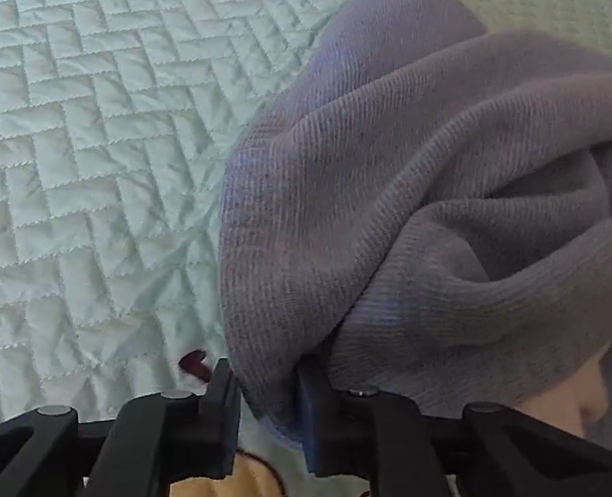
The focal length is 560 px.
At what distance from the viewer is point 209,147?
0.239 m

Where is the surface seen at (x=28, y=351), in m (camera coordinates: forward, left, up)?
(0.173, 0.094, -0.036)

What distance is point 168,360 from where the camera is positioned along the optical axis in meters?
0.188

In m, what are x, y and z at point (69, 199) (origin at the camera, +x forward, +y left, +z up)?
(0.206, 0.093, 0.019)

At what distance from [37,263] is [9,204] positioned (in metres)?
0.030

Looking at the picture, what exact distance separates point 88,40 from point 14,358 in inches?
6.44

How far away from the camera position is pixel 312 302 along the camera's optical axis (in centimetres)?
13.8

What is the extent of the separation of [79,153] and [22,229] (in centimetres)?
4.2

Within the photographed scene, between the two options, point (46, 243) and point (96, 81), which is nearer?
point (46, 243)

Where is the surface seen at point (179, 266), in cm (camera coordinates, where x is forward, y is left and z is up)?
(20.7, 4.7, -0.7)

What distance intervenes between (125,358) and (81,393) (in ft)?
0.066

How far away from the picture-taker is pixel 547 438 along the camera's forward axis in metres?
0.083

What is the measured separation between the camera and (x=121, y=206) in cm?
21.2

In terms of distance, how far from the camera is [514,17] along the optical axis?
38.8 centimetres

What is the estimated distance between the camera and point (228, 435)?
9.9 cm

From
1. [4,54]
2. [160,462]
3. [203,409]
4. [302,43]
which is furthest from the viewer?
[302,43]

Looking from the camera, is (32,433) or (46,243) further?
(46,243)

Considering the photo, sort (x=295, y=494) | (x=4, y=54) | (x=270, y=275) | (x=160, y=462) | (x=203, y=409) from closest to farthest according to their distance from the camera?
1. (x=160, y=462)
2. (x=203, y=409)
3. (x=270, y=275)
4. (x=295, y=494)
5. (x=4, y=54)

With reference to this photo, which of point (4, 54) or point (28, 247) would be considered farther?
point (4, 54)

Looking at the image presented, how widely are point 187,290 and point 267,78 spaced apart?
124 millimetres

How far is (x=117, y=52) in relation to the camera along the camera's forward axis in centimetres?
25.2

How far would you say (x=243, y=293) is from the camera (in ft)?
0.453
